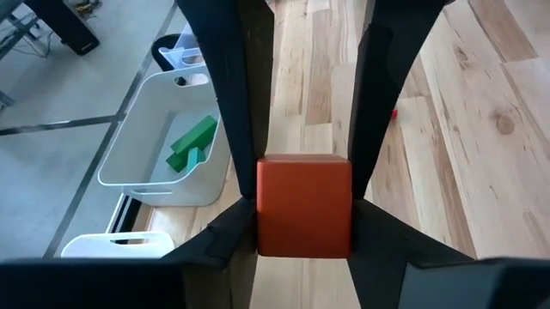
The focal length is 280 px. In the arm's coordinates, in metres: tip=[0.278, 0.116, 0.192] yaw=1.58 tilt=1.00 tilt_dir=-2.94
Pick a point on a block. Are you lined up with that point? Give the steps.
Block: pixel (302, 206)
Going straight down, the gripper lands at: (302, 205)
Error right in the image ≈ 0.004 m
Error up in the image ≈ -0.009 m
Image right, in the arm's axes = (cos(yaw), sin(yaw)) = (cos(1.58), sin(1.58)) = (-0.009, 1.000)
Image up, in the arm's axes = (-sin(yaw), cos(yaw)) = (-1.000, -0.009)
Move = error right × image right + error up × image up = 0.004 × (-0.009, 1.000) + (-0.009) × (-1.000, -0.009) = (0.009, 0.004) m
Goal = tip + move = (0.278, 0.116) + (0.009, 0.004) = (0.287, 0.120) m
Distance to move = √(0.009² + 0.004²) = 0.010 m
Lined up (within 0.02 m)? 0.010 < 0.02, so yes
